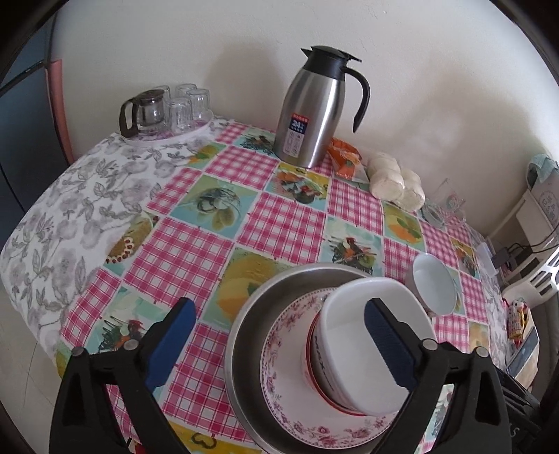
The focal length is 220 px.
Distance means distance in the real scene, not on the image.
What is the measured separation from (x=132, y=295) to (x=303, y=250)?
253 mm

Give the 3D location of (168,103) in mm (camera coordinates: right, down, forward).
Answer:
(-263, -328, 387)

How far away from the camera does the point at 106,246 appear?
0.250 metres

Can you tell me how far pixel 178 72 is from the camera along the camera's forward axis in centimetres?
46.7

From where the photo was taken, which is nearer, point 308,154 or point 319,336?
point 319,336

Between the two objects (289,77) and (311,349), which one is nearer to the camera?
(311,349)

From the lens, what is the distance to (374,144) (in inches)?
20.49

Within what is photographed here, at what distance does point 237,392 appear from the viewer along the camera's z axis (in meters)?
0.145

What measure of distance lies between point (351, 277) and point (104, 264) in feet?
1.128

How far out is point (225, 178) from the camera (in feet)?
1.258

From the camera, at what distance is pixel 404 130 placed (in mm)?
457

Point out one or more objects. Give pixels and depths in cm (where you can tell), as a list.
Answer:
- large white bowl (353, 332)
- floral pink-rimmed plate (283, 353): 19.5 cm
- steel pan (241, 332): 18.2 cm
- steel thermos jug (316, 108): 35.7 cm
- smaller white bowl (435, 285): 29.7 cm

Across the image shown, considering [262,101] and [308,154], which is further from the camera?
[262,101]

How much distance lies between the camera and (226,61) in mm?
435

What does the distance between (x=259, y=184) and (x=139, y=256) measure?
0.244m

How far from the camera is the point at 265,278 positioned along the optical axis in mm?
284

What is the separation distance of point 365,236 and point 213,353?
0.315m

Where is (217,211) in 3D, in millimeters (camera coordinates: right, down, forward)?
(-98, -47, 334)
